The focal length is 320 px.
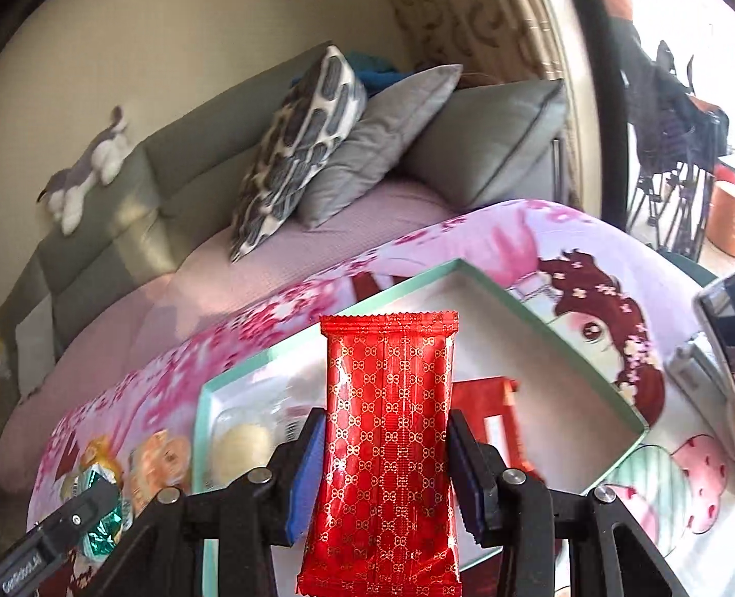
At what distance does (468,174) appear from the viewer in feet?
1.48

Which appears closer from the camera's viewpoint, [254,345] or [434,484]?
[434,484]

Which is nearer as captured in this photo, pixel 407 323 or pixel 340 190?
pixel 407 323

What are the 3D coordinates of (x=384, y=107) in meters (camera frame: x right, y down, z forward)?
(0.025, -0.345, 0.495)

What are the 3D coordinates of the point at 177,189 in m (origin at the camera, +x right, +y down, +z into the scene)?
(-0.656, -0.393, 0.911)

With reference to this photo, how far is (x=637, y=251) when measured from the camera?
25.3 cm

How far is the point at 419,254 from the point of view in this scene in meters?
0.38

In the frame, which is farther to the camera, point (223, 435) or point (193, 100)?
point (193, 100)

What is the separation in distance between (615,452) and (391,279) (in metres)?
0.28

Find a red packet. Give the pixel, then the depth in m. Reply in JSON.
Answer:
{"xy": [385, 454], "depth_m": 0.098}

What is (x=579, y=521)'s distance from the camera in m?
0.05

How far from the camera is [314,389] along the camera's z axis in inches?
10.38

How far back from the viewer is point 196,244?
2.990 feet

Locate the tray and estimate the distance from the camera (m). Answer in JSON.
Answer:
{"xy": [556, 340], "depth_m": 0.192}

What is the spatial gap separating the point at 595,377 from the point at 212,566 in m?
0.29

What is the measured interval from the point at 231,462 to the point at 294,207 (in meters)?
0.47

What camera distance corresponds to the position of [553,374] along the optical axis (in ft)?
0.63

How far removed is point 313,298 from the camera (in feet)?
1.23

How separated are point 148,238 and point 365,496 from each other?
3.703ft
